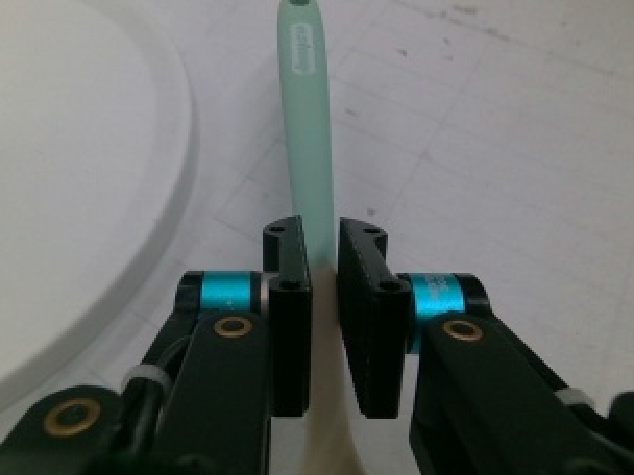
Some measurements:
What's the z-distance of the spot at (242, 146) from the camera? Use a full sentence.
The distance between the camera and the spot at (242, 146) comes out to 0.164 metres.
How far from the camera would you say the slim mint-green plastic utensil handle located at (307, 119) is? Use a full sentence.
The range from the camera to the slim mint-green plastic utensil handle located at (307, 119) is 0.120 metres.
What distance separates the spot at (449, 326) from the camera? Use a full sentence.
The depth of the spot at (449, 326) is 0.074 metres.
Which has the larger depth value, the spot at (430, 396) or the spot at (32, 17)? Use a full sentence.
Between the spot at (430, 396) and the spot at (32, 17), the more distant from the lens is the spot at (32, 17).
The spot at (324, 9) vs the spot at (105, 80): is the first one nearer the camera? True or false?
false
